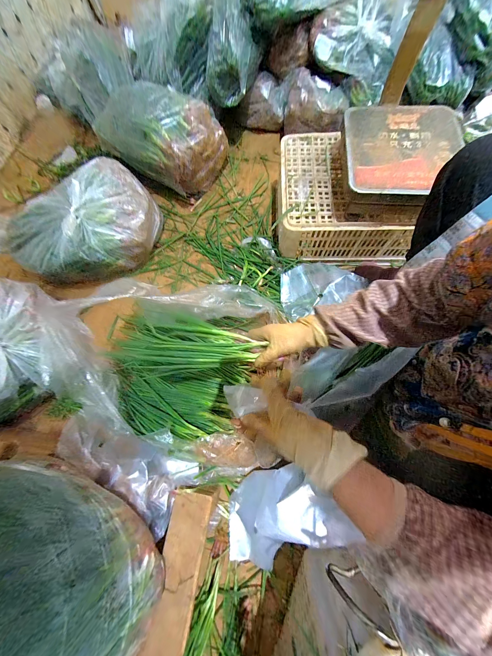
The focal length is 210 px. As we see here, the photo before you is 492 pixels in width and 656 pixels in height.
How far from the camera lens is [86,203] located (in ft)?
2.138

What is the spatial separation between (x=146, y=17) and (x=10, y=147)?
83.2cm

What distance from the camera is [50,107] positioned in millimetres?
1068

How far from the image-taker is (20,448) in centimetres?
52.8

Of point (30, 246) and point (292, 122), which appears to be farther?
point (292, 122)

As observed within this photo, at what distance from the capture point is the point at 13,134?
100.5cm

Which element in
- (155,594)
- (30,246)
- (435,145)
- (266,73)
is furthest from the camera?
(266,73)

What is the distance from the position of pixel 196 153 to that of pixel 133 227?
33.9 cm

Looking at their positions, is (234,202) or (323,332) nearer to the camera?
(323,332)

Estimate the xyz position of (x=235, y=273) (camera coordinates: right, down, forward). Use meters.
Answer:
(-0.040, -0.198, 0.769)

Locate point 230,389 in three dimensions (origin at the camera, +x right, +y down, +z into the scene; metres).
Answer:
(-0.024, 0.092, 0.318)

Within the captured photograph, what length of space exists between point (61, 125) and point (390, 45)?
4.846 feet

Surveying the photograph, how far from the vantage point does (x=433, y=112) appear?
0.587 meters

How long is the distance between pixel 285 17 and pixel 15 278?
4.464ft

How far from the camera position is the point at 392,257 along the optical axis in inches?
28.61

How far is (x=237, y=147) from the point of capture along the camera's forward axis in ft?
3.156

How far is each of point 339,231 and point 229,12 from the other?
0.892 meters

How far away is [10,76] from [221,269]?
1.394m

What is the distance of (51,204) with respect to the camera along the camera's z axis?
664mm

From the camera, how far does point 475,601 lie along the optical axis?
0.482 ft

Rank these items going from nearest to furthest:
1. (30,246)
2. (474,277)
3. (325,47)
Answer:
(474,277), (30,246), (325,47)

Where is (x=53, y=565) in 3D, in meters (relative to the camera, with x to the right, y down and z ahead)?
(-0.261, 0.323, 0.287)

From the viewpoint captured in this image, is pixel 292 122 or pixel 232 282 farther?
pixel 292 122
